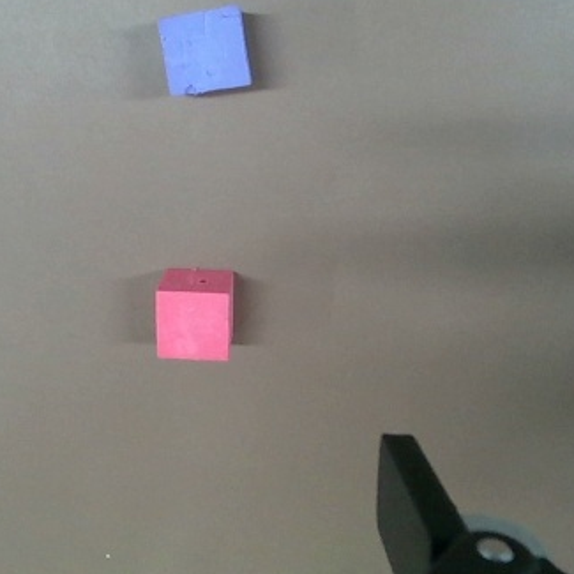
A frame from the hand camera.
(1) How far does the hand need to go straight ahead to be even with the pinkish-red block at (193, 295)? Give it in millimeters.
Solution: around 389 mm
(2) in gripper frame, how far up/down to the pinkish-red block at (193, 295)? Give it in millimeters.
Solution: down 38 mm
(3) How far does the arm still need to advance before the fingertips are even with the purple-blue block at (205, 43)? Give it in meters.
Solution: around 0.360 m
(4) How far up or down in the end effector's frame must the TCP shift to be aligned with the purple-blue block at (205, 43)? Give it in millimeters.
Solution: up 158 mm
